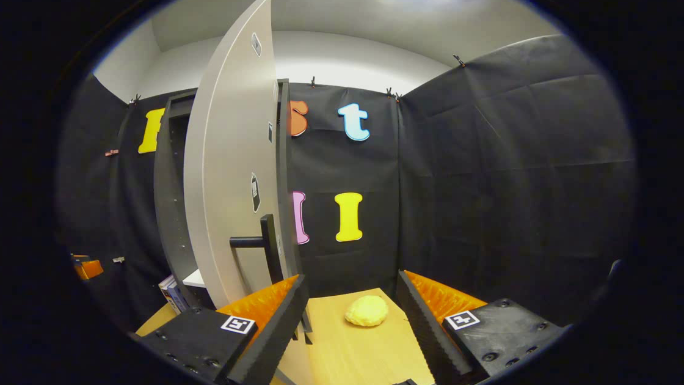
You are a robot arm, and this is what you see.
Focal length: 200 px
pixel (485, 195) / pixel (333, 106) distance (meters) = 0.90
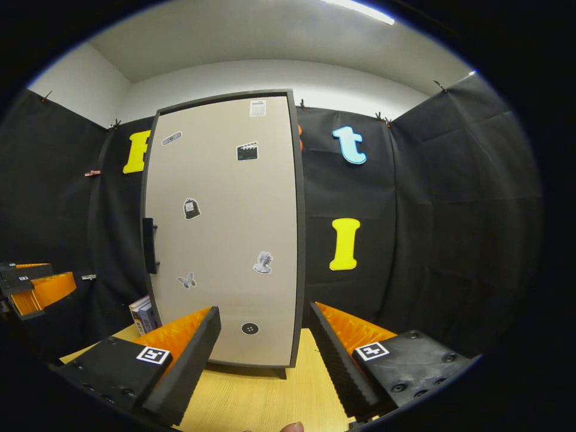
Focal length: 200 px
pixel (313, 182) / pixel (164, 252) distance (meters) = 0.77
